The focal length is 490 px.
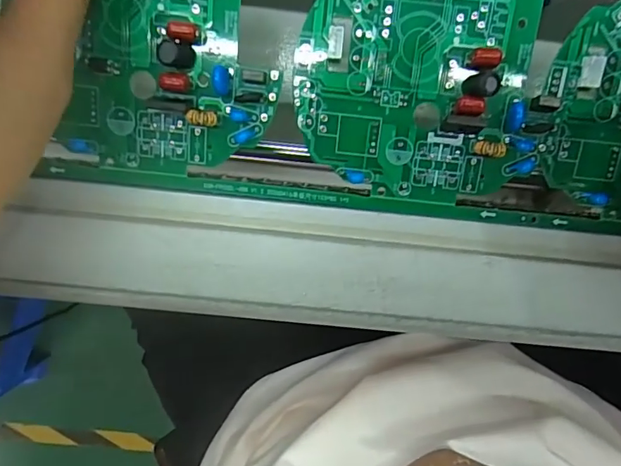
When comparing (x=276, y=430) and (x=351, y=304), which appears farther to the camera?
(x=276, y=430)

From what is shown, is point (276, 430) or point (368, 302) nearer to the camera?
point (368, 302)

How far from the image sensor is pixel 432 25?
177 mm

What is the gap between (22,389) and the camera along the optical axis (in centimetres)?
104.3

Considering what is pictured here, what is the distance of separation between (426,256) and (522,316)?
46mm

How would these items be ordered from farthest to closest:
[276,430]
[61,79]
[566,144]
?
[276,430] → [566,144] → [61,79]

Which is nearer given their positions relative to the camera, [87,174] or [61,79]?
[61,79]

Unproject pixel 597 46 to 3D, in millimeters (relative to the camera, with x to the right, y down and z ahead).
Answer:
(104, -67, 179)

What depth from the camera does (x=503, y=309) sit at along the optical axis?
19.0 cm

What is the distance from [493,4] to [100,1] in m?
0.138

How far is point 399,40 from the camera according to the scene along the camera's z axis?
0.179m

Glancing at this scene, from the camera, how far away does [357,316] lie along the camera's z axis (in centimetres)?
19.3

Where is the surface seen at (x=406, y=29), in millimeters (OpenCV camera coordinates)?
(34, -72, 178)

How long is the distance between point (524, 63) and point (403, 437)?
0.603 ft

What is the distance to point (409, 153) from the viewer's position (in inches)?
7.41

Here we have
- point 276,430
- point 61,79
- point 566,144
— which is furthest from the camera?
point 276,430

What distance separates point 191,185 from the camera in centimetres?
19.4

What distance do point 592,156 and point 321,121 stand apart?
0.105 m

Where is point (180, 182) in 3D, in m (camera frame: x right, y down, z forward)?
(-0.051, -0.020, 0.194)

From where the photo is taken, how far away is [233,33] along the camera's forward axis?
0.181 m

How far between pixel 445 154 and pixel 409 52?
0.039 metres

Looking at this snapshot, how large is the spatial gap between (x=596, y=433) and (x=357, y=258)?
7.11 inches

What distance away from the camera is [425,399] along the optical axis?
25.9 cm
